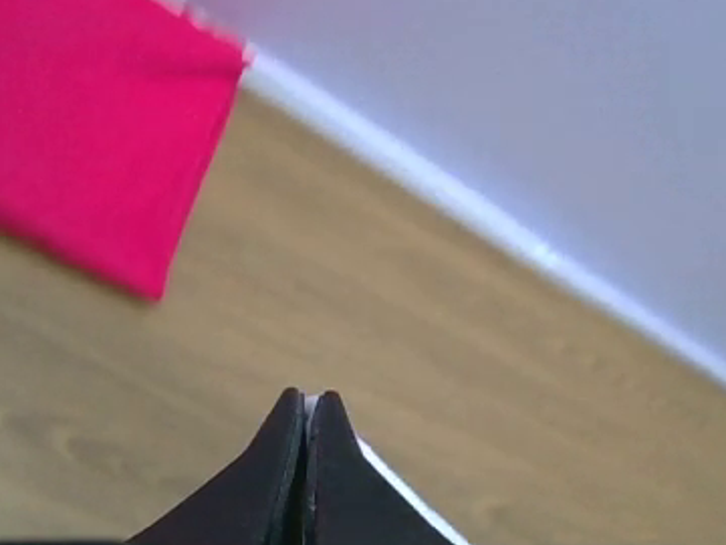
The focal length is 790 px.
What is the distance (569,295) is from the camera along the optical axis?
72.8 cm

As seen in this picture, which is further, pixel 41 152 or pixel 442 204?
pixel 442 204

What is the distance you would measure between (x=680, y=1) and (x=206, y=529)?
535 millimetres

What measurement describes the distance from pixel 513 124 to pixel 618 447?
28.9cm

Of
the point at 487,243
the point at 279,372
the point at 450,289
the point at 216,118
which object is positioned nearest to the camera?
the point at 279,372

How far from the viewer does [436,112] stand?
64.4cm

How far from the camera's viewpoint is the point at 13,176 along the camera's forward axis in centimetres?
46.1

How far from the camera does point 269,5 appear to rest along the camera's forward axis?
60.1 cm

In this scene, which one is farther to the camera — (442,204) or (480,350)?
(442,204)

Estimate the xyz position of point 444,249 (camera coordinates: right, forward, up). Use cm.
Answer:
(6.8, 66.3, 1.9)

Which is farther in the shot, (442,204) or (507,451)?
(442,204)

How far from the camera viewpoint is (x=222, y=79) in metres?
0.579

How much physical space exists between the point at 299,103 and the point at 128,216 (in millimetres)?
205

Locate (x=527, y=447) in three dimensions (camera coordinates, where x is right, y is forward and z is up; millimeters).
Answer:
(130, 622, -138)

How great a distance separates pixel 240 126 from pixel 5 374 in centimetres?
26.0

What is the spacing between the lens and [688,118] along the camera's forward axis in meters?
0.592

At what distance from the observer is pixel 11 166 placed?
0.463 meters

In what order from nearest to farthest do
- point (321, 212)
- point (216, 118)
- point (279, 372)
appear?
1. point (279, 372)
2. point (216, 118)
3. point (321, 212)

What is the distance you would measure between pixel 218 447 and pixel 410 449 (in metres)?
0.147

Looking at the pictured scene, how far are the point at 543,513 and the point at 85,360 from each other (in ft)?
1.184

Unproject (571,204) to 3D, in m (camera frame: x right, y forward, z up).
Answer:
(0.180, 0.690, 0.058)

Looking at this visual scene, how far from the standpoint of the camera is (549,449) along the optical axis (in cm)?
63.4

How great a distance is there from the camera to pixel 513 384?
641 millimetres
